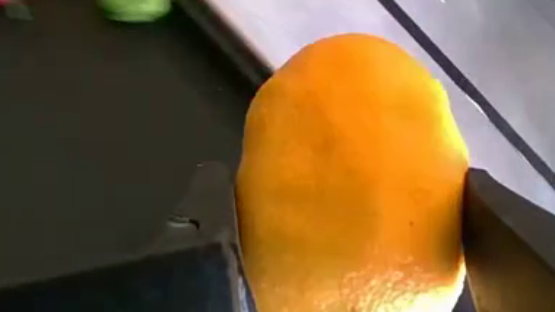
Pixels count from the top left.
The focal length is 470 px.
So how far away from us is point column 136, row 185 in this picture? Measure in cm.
28.5 cm.

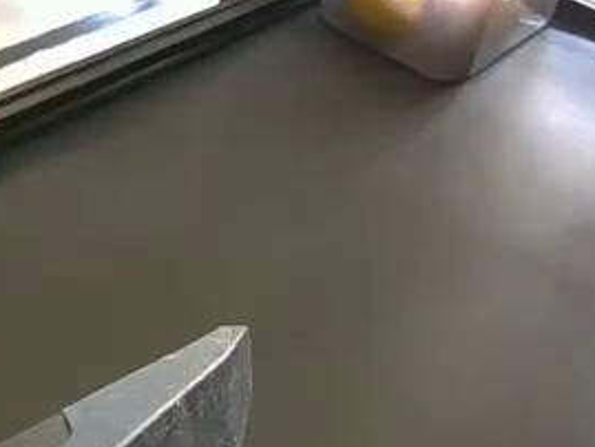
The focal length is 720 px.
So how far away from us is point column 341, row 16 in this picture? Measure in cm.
50.6 cm.

